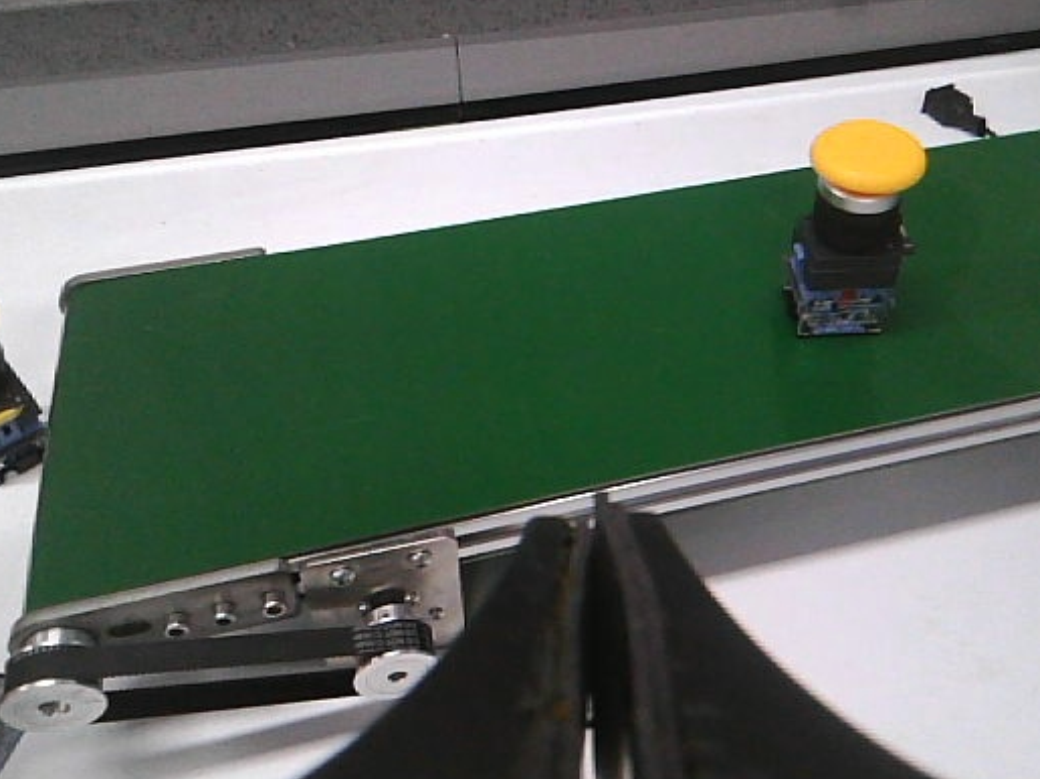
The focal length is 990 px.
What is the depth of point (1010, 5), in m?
0.63
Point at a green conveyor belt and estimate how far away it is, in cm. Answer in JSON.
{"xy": [291, 402], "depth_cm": 35.1}
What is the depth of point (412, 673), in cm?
31.8
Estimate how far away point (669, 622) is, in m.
0.09
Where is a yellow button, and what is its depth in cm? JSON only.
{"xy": [865, 156], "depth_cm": 32.5}
